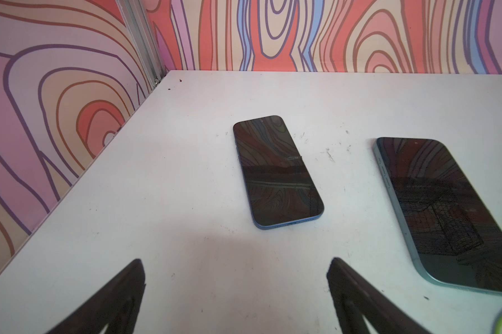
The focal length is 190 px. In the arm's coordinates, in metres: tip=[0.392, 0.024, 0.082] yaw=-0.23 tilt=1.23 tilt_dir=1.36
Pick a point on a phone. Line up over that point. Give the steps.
Phone: pixel (285, 200)
Where the gripper would land: (239, 300)
Error right in the image ≈ 0.048 m
Error up in the image ≈ 0.077 m
Image right, in the arm's axes = (cos(yaw), sin(yaw)) = (cos(-0.23), sin(-0.23)) = (0.974, -0.228)
Image up, in the arm's axes = (-sin(yaw), cos(yaw)) = (0.228, 0.974)
Move = error right · image right + error up · image up = 0.048 · (0.974, -0.228) + 0.077 · (0.228, 0.974) = (0.064, 0.064) m
Target = tip + move = (0.392, 0.024) + (0.064, 0.064) = (0.456, 0.088) m
Distance to move = √(0.064² + 0.064²) = 0.091 m
Lined up already (within 0.02 m)? 0.091 ≥ 0.02, so no
